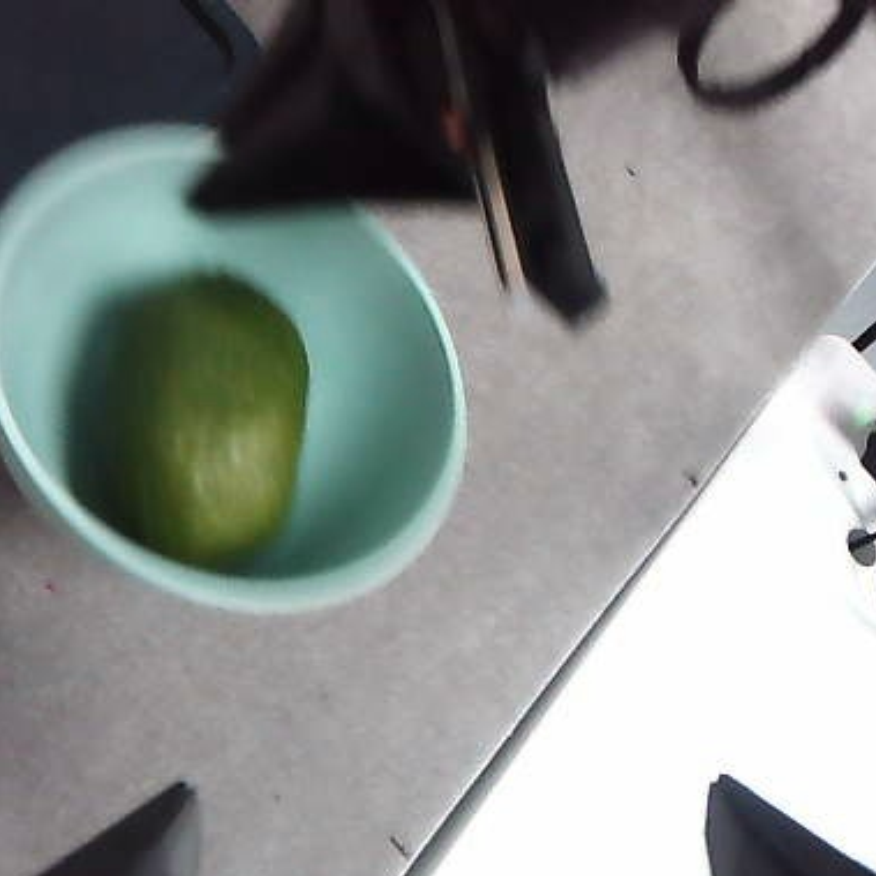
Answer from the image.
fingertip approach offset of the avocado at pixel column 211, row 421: 163 millimetres
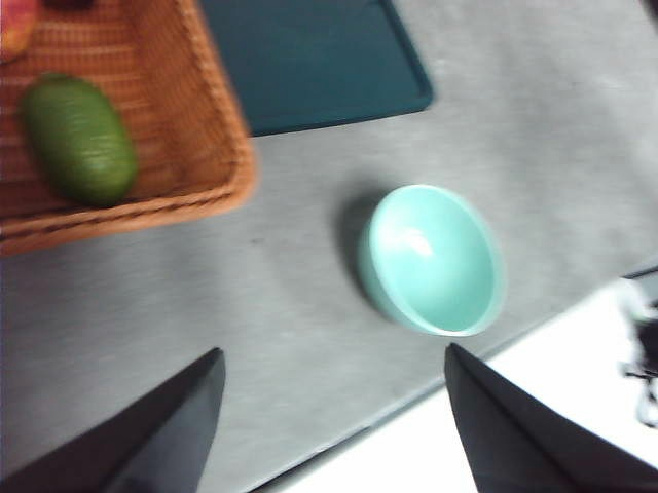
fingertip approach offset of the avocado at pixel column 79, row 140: 154 millimetres
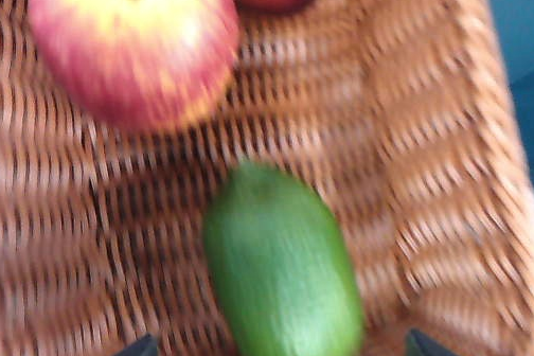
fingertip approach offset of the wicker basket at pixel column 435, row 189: 85 millimetres
